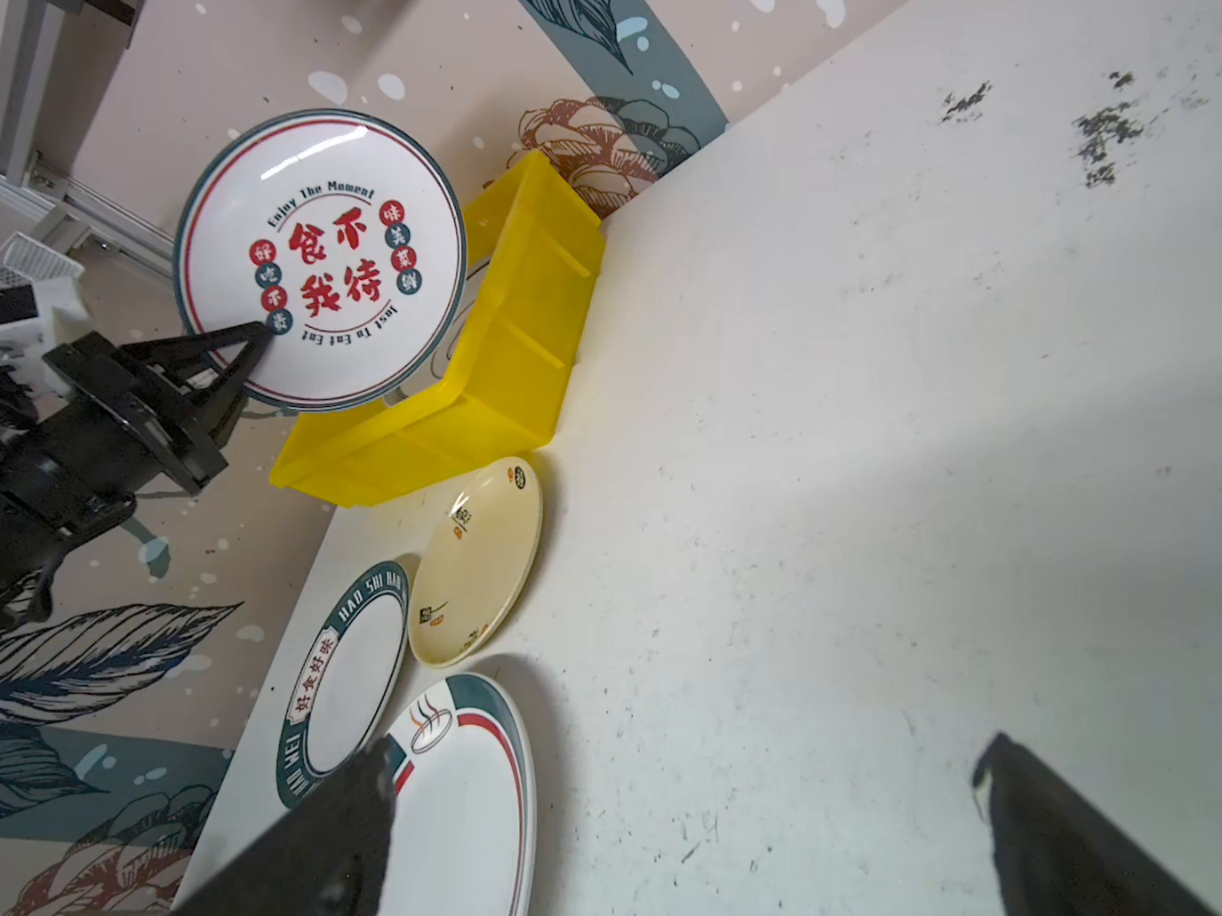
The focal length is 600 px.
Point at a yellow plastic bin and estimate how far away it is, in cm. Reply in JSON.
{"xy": [366, 454], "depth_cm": 53.2}
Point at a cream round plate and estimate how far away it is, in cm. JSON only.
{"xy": [473, 565], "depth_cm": 46.6}
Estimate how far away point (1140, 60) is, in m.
0.28
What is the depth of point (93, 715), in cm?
59.0
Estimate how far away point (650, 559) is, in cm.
34.6
